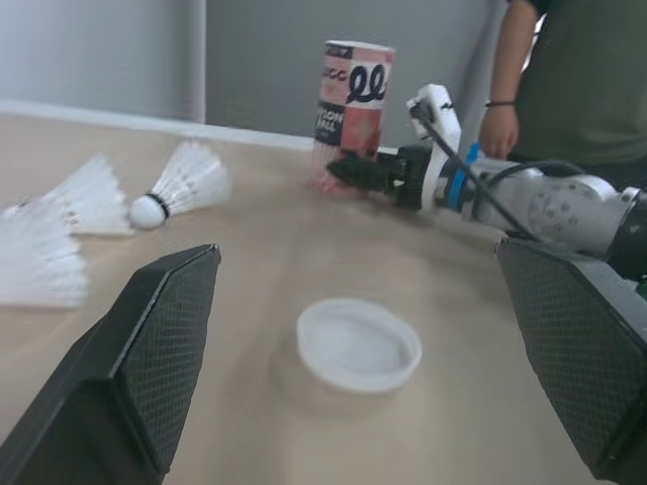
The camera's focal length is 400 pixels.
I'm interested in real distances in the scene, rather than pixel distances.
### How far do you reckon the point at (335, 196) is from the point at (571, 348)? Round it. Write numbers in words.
Forty centimetres.

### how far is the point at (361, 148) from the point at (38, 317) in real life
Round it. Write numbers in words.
Thirty centimetres.

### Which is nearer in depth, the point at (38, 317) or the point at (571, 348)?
The point at (571, 348).

